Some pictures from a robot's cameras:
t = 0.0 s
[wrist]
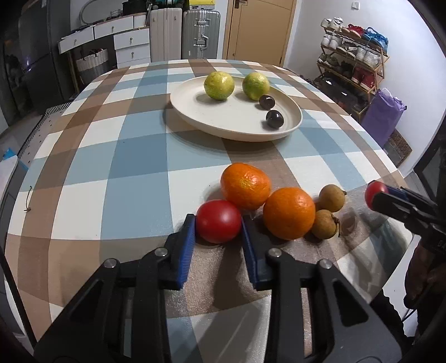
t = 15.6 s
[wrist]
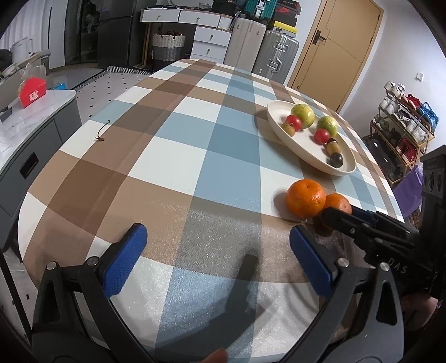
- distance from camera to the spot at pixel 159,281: 9.7 centimetres
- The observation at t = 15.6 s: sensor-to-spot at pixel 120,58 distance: 137.9 centimetres
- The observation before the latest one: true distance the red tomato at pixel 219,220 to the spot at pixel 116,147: 15.8 centimetres
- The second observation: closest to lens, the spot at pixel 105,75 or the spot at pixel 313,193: the spot at pixel 313,193
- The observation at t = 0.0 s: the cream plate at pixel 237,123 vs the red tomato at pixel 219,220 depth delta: 11.9 centimetres
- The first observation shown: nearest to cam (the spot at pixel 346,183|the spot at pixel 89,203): the spot at pixel 89,203
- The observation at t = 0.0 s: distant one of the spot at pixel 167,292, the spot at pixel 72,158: the spot at pixel 72,158
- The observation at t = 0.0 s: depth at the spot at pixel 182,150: 18.5 centimetres
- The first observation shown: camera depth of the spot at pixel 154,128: 20.9 centimetres
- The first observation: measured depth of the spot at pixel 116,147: 18.1 centimetres
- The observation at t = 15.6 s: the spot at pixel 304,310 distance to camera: 9.7 centimetres
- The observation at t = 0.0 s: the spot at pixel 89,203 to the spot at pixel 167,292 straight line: 11.0 centimetres
